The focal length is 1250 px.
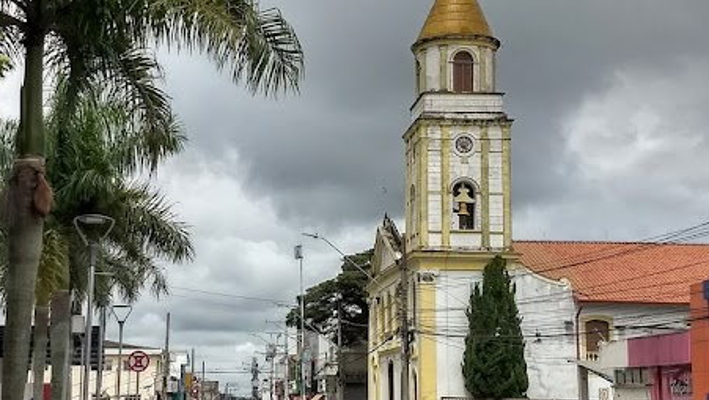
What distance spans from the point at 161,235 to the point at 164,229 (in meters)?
0.27

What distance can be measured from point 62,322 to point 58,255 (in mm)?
3167

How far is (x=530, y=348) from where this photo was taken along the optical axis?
61.7 meters

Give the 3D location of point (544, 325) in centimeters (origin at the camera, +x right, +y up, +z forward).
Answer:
(917, -606, 6119)

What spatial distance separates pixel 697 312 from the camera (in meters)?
37.3

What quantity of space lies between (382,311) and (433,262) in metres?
12.5

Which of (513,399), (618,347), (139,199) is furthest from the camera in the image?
(513,399)

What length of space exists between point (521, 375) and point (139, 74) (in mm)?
40120

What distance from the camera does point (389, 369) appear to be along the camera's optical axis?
69907 millimetres

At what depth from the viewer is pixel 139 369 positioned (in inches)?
1068

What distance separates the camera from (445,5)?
2436 inches

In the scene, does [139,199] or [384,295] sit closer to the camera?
[139,199]

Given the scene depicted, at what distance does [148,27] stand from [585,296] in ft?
150

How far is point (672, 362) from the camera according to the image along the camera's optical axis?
41342 mm

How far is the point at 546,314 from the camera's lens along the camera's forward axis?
6122 cm

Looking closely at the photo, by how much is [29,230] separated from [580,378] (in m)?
45.8

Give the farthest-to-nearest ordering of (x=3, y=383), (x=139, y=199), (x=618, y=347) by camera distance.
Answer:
(x=618, y=347) > (x=139, y=199) > (x=3, y=383)

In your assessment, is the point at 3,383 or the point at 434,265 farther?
the point at 434,265

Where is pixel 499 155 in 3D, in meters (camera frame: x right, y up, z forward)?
(6.90, 2.15, 60.51)

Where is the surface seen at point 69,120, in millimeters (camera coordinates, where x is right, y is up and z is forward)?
(-5911, 1650, 25574)

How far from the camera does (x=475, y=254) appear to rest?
198ft

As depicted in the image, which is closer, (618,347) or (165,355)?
(618,347)

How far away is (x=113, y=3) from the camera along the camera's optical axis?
17.0m
